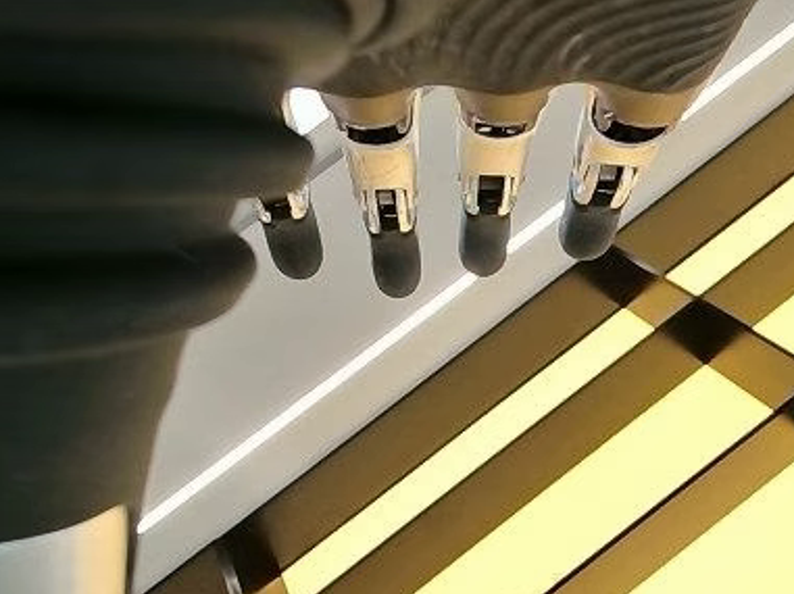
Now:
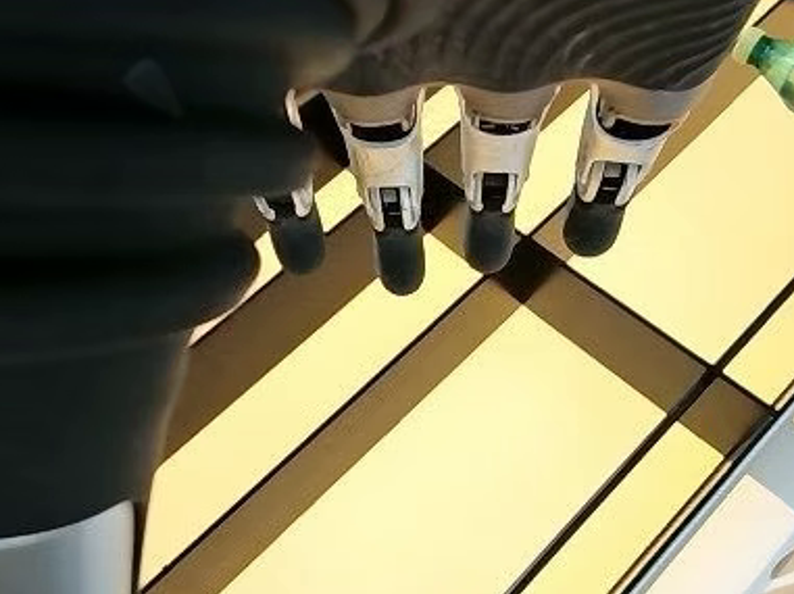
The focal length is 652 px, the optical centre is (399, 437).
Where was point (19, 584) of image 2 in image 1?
on the gripper
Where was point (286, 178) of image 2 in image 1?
on the gripper
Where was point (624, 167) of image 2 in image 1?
on the gripper
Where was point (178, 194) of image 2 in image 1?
on the gripper
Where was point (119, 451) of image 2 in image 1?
on the gripper
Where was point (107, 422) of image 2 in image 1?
on the gripper
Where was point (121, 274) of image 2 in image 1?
on the gripper
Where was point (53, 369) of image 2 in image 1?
on the gripper
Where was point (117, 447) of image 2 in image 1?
on the gripper
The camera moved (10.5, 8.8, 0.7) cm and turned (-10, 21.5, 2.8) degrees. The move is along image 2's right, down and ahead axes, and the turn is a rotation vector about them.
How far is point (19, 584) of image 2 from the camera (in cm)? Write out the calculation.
Match in image 1: it moves with the camera, so can't triangulate
Depth ≈ 6.3 cm
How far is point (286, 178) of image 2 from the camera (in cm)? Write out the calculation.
Match in image 1: it moves with the camera, so can't triangulate
Depth ≈ 6.4 cm
